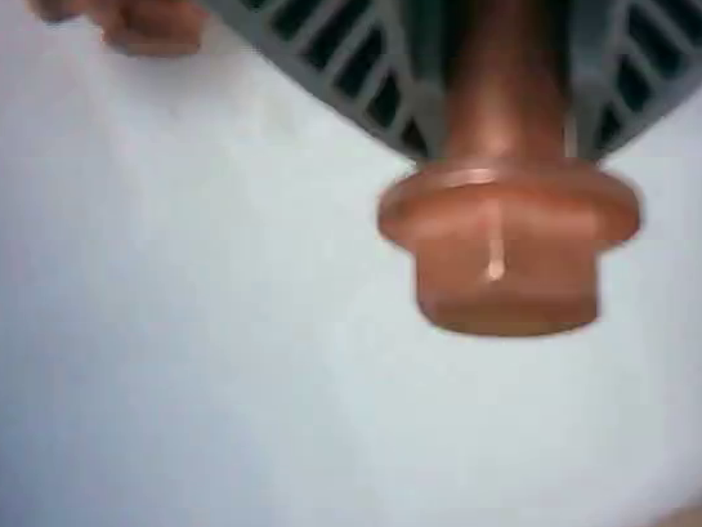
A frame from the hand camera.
<question>What's the depth to pixel 515,472? Reply in plain English.</question>
<answer>From where the picture was taken, pixel 515,472 is about 223 mm away.</answer>
<question>Find the distance between pixel 76,516 and the camera. Reply in plain English.</question>
<answer>The depth at pixel 76,516 is 243 mm.</answer>
<question>How far does the camera sit from pixel 451,407? Reply in plain English.</question>
<answer>The distance between the lens and pixel 451,407 is 222 mm.</answer>
